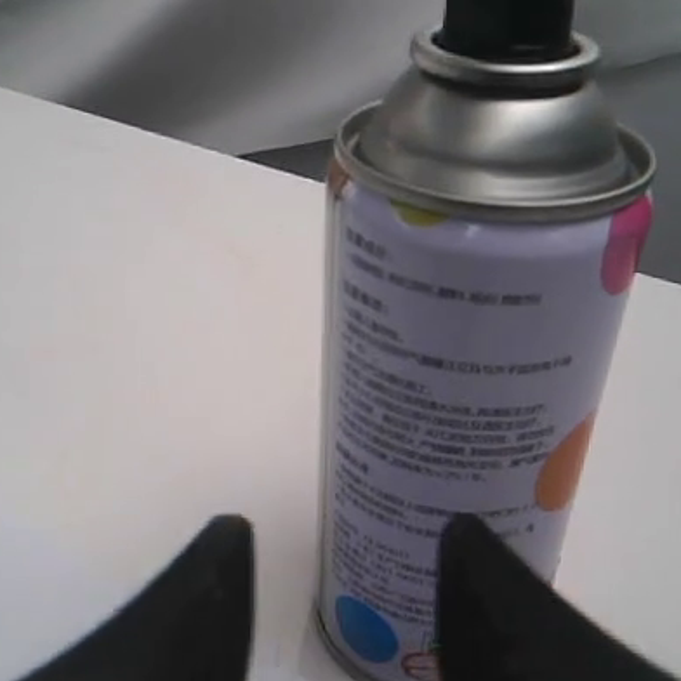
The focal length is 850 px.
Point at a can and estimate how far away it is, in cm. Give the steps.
Position in the image: (475, 384)
Edge pixels: (321, 348), (610, 356)
Span in the image = sqrt((610 - 321)**2 + (356 - 348)**2) = 289 px
True span ~ 5.6 cm
Distance = focal length * true span / span in the image = 850 * 5.6 / 289 = 16.5 cm
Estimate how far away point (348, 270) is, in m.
0.156
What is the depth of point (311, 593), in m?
0.235
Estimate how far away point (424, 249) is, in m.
0.141
